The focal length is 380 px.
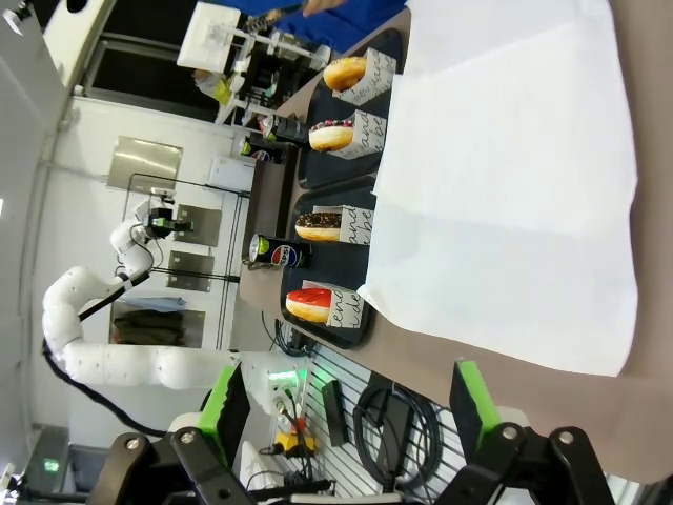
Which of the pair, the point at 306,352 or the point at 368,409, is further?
the point at 306,352

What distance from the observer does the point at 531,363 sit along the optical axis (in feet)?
0.995

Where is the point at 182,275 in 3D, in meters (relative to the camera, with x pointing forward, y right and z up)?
(3.621, -1.474, -0.105)

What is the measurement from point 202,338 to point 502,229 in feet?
12.504

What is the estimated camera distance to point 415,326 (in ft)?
1.353

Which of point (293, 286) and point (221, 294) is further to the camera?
point (221, 294)

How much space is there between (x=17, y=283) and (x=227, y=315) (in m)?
2.182

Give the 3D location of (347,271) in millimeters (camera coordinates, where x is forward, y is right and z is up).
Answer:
(579, 25, -11)

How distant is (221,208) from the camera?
3691 mm

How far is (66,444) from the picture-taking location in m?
3.032

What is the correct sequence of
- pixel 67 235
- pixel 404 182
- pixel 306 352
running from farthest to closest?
pixel 67 235 > pixel 306 352 > pixel 404 182

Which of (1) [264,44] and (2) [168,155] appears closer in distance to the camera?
(1) [264,44]

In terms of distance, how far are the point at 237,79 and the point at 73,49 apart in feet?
7.022

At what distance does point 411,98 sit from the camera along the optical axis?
1.468ft

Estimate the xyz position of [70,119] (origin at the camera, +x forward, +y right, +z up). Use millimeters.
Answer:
(3038, -2611, 1457)

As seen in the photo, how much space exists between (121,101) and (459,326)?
4.031 metres

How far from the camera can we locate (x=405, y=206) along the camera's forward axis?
1.436ft

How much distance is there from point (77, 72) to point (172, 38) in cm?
108.1

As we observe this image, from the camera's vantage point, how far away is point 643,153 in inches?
8.68

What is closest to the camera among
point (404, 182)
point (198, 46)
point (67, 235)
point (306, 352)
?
point (404, 182)

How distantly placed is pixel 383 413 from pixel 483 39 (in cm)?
61.7

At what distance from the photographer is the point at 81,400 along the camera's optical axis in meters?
3.298

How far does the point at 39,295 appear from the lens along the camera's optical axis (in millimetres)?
3092
